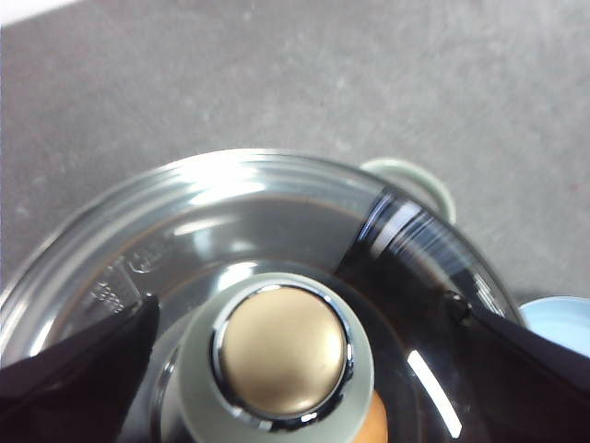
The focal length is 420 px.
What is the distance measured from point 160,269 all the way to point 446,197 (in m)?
0.170

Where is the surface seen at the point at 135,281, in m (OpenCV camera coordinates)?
(-0.084, 0.030, 0.211)

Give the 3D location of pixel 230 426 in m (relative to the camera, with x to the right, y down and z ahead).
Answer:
(-0.023, 0.065, 0.133)

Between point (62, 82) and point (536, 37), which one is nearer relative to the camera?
point (62, 82)

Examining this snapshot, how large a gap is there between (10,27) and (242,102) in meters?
0.276

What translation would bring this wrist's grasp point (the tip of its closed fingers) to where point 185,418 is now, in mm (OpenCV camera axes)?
(-39, 39, 9)

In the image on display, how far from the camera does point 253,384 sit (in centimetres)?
12.4

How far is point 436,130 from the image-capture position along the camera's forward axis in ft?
1.478

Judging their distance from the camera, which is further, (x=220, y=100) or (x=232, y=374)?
(x=220, y=100)

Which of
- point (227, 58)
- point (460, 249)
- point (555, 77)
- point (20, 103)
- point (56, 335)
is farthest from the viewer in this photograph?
point (555, 77)

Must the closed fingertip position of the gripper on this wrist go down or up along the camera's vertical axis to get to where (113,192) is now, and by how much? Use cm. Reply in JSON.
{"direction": "up", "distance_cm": 4.2}

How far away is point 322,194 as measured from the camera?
23.5 cm

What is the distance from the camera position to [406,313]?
253mm

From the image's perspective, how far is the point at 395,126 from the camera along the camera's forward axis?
447 millimetres

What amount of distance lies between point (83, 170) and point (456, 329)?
0.356 meters

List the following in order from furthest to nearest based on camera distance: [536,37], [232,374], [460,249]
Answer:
1. [536,37]
2. [460,249]
3. [232,374]

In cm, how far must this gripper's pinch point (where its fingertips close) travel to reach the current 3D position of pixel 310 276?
12.8

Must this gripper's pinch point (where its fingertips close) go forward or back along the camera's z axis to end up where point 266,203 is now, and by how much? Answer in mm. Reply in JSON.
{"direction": "forward", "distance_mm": 98}

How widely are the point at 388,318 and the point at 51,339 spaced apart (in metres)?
0.184

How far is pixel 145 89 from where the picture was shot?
0.432 m

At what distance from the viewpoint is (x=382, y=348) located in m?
0.270

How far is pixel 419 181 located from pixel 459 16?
41.0 cm

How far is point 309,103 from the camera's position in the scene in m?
0.449

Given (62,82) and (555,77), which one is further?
(555,77)

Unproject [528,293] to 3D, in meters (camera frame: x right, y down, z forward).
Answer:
(0.197, 0.063, 0.366)

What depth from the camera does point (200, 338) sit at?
14.4 centimetres

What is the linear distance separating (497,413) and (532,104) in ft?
1.563
